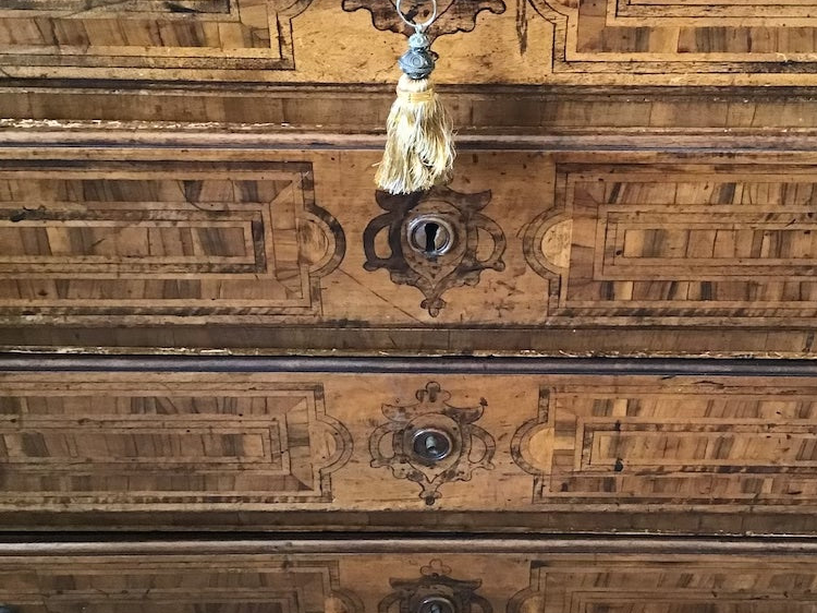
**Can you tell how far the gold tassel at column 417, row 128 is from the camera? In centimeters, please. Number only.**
93.8

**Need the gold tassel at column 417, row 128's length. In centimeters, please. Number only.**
10.0

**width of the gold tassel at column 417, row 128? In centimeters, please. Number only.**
4.2

